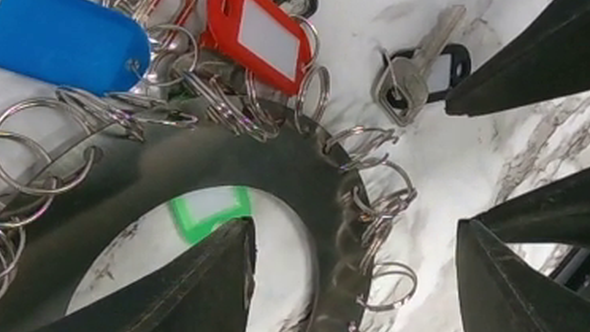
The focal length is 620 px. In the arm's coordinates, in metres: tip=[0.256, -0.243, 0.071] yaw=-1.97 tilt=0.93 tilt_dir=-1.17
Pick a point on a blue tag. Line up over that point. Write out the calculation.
Blue tag: pixel (3, 19)
Where the gripper would land: (238, 184)
Error right in the picture ~ -0.056 m
Error up in the picture ~ 0.051 m
Picture right, in the arm's axes = (cos(yaw), sin(yaw)) = (cos(-1.97), sin(-1.97)) = (-0.389, -0.921)
Picture up, in the arm's axes = (-sin(yaw), cos(yaw)) = (0.921, -0.389)
Move = error right * picture right + error up * picture up = -0.056 * (-0.389, -0.921) + 0.051 * (0.921, -0.389) = (0.069, 0.032) m
Goal = tip + move = (0.256, -0.243) + (0.069, 0.032) = (0.325, -0.211) m
Distance to move = sqrt(0.069**2 + 0.032**2) = 0.076 m
Lined up already (within 0.02 m)? 0.076 >= 0.02, so no
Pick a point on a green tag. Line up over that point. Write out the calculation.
Green tag: pixel (202, 212)
Where the gripper would land: (238, 184)
Error right in the picture ~ -0.010 m
Error up in the picture ~ -0.007 m
Picture right, in the arm's axes = (cos(yaw), sin(yaw)) = (cos(-1.97), sin(-1.97)) = (-0.389, -0.921)
Picture up, in the arm's axes = (-sin(yaw), cos(yaw)) = (0.921, -0.389)
Move = error right * picture right + error up * picture up = -0.010 * (-0.389, -0.921) + (-0.007) * (0.921, -0.389) = (-0.003, 0.012) m
Goal = tip + move = (0.256, -0.243) + (-0.003, 0.012) = (0.253, -0.231) m
Distance to move = sqrt((-0.003)**2 + 0.012**2) = 0.012 m
Lined up already (within 0.02 m)? 0.012 < 0.02, so yes
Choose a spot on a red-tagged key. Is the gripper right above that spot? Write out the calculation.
Red-tagged key: pixel (251, 29)
Where the gripper would land: (238, 184)
Error right in the picture ~ 0.001 m
Error up in the picture ~ 0.046 m
Picture right, in the arm's axes = (cos(yaw), sin(yaw)) = (cos(-1.97), sin(-1.97)) = (-0.389, -0.921)
Picture up, in the arm's axes = (-sin(yaw), cos(yaw)) = (0.921, -0.389)
Move = error right * picture right + error up * picture up = 0.001 * (-0.389, -0.921) + 0.046 * (0.921, -0.389) = (0.042, -0.019) m
Goal = tip + move = (0.256, -0.243) + (0.042, -0.019) = (0.298, -0.262) m
Distance to move = sqrt(0.042**2 + (-0.019)**2) = 0.046 m
Lined up (within 0.02 m)? 0.046 >= 0.02, so no
